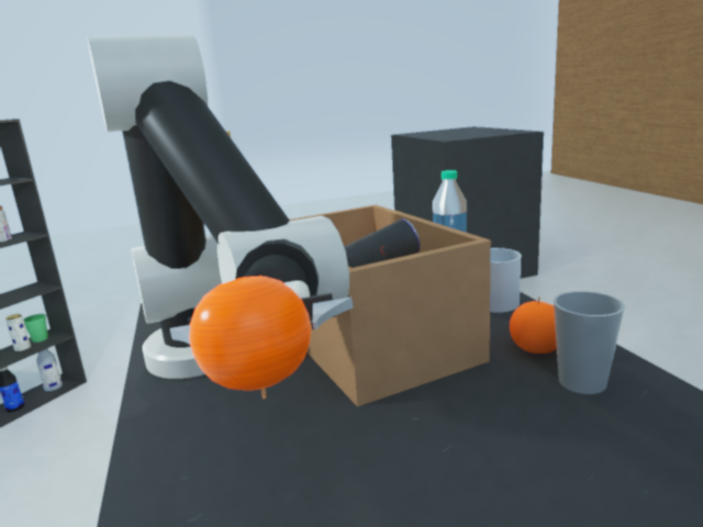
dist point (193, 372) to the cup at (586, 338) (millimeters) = 500
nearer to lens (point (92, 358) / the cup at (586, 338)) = cup at (586, 338)
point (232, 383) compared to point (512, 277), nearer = point (232, 383)
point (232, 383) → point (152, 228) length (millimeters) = 426
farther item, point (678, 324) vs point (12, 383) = point (678, 324)
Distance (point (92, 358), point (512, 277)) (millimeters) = 2081
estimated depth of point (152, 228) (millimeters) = 670
